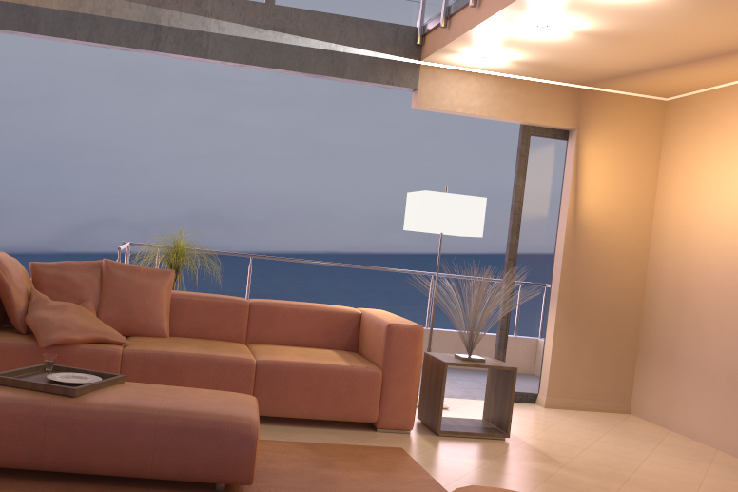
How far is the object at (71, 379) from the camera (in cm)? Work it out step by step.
Endpoints: (47, 376), (102, 380)
Physical size ≈ 24.9 cm
Apparent size = sqrt((102 - 47)^2 + (380 - 376)^2) = 55 px
Focal length ≈ 840 px
Depth = focal length * physical size / apparent size = 840 * 24.9 / 55 = 380.3 cm
